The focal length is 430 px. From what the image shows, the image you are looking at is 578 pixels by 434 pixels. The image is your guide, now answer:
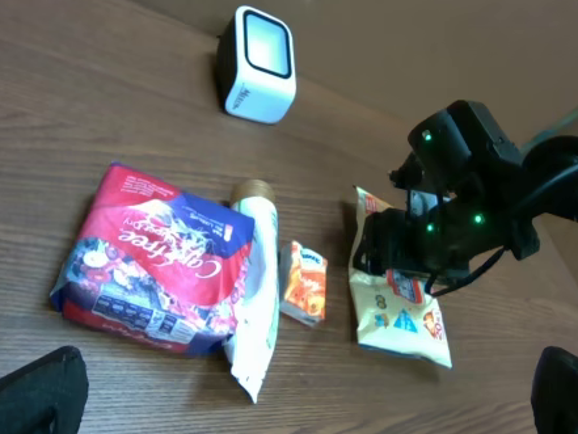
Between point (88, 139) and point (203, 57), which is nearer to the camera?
point (88, 139)

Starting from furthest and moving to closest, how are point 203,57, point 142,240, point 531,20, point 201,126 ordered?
1. point 531,20
2. point 203,57
3. point 201,126
4. point 142,240

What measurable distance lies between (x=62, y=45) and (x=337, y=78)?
1.428 feet

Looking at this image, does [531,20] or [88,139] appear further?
[531,20]

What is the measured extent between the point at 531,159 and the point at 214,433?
12.60 inches

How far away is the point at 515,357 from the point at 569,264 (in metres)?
0.443

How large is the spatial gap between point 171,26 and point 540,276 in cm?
79.0

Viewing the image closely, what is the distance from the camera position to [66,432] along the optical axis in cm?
8.9

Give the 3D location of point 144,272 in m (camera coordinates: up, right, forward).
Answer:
(-0.039, -0.103, 0.306)

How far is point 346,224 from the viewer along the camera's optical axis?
55.8cm

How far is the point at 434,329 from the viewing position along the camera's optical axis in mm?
487

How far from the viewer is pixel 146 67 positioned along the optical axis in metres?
0.509

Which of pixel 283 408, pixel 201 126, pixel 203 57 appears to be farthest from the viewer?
pixel 203 57

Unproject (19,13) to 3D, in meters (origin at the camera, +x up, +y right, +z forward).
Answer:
(0.211, -0.280, 0.448)

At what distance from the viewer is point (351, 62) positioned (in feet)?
2.346

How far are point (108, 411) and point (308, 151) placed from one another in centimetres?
41.0

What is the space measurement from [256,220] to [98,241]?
0.149 meters

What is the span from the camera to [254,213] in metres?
0.413

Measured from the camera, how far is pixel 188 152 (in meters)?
0.473

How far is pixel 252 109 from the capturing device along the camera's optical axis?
54.9cm

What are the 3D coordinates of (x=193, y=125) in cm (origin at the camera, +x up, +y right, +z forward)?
(10.7, -11.1, 50.2)

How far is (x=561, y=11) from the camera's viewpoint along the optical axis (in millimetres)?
690

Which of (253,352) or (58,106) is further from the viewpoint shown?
(58,106)
